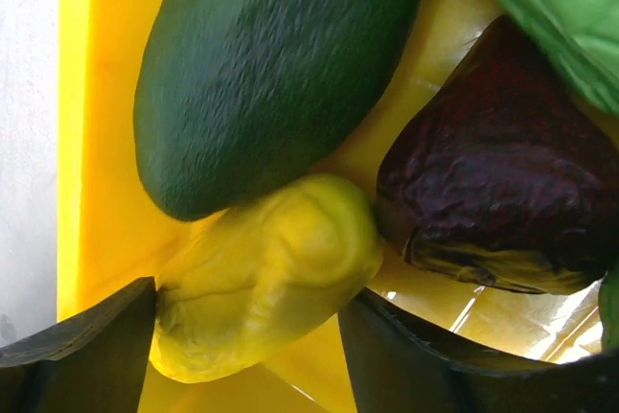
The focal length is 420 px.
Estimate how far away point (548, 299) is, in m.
0.121
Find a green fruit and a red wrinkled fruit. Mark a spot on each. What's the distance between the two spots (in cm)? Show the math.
Green fruit: at (281, 30), depth ≈ 8.6 cm
Red wrinkled fruit: at (507, 201), depth ≈ 8.0 cm
Offset across the image ≈ 5.6 cm
Depth offset = 8.6 − 8.0 = 0.6 cm
Total distance = √(offset across the image² + depth offset²) = √(5.6² + 0.6²) = 5.6 cm
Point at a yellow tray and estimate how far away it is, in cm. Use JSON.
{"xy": [120, 240], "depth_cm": 14.7}
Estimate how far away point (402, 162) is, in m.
0.094
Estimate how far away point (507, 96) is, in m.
0.087
